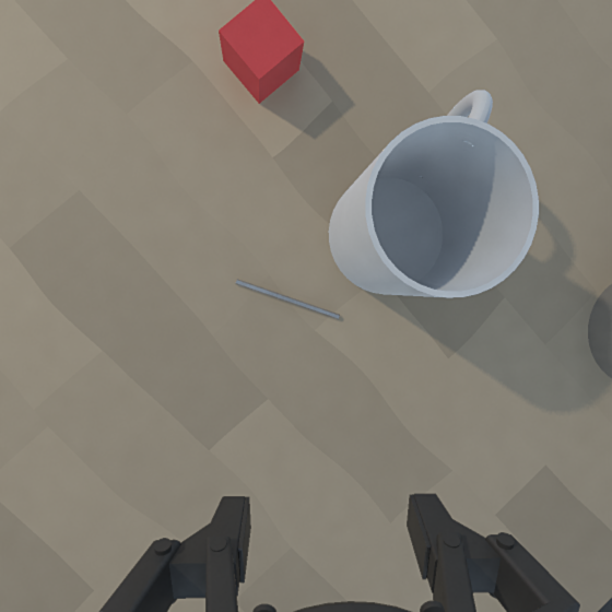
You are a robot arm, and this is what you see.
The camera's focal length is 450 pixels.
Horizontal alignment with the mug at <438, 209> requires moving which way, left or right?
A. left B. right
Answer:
B.
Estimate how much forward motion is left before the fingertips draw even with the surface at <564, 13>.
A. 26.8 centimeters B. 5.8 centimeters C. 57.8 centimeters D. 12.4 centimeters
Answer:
A.
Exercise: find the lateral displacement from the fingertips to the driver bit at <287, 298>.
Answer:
1.7 centimeters left
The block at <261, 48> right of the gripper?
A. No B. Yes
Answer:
A.
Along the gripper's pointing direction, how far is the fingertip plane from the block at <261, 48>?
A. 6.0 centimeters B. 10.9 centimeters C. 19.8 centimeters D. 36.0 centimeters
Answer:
C.
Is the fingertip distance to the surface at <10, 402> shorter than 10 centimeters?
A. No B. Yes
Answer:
A.
